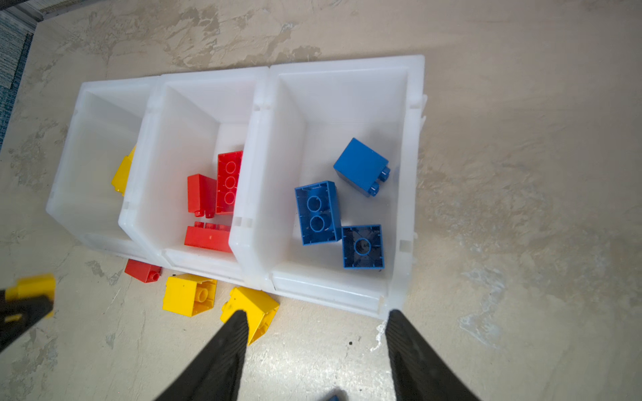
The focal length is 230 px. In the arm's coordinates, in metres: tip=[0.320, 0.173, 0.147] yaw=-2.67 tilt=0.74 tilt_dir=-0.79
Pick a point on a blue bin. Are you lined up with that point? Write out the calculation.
Blue bin: at (329, 288)
Where the gripper would land if lowered straight down: (348, 294)
Error right in the image ~ -0.016 m
Error up in the image ~ 0.004 m
Image right, in the arm's axes = (cos(yaw), sin(yaw)) = (cos(-2.67), sin(-2.67)) = (-0.891, -0.454)
Image up, in the arm's axes = (-sin(yaw), cos(yaw)) = (0.454, -0.891)
Move = error right * image right + error up * image up = -0.016 * (-0.891, -0.454) + 0.004 * (0.454, -0.891) = (0.016, 0.004) m
Target = tip + move = (0.320, 0.173) + (0.016, 0.004) = (0.336, 0.177) m
Distance to move = sqrt(0.016**2 + 0.004**2) = 0.016 m
Lined up (within 0.02 m)? 0.016 < 0.02, so yes
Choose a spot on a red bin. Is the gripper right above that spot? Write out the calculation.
Red bin: at (197, 260)
Where the gripper would land if lowered straight down: (348, 294)
Error right in the image ~ -0.149 m
Error up in the image ~ 0.023 m
Image right, in the arm's axes = (cos(yaw), sin(yaw)) = (cos(-2.67), sin(-2.67)) = (-0.891, -0.454)
Image up, in the arm's axes = (-sin(yaw), cos(yaw)) = (0.454, -0.891)
Move = error right * image right + error up * image up = -0.149 * (-0.891, -0.454) + 0.023 * (0.454, -0.891) = (0.143, 0.047) m
Target = tip + move = (0.320, 0.173) + (0.143, 0.047) = (0.463, 0.220) m
Distance to move = sqrt(0.143**2 + 0.047**2) = 0.151 m
Lined up (within 0.02 m)? 0.151 >= 0.02, so no
